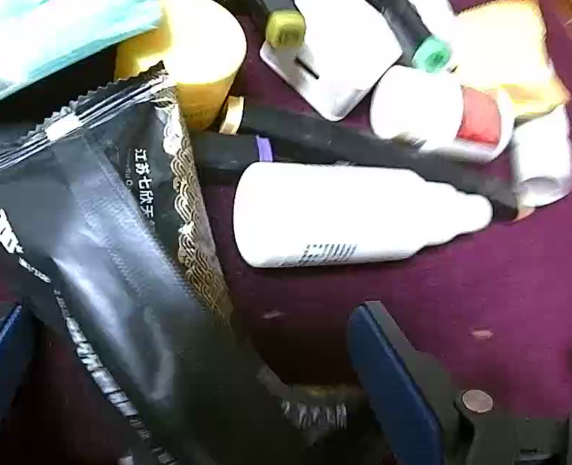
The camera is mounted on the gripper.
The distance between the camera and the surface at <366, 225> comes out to 5.0 inches.
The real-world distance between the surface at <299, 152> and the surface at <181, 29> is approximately 2.1 inches.
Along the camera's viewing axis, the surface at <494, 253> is 6.9 inches out.
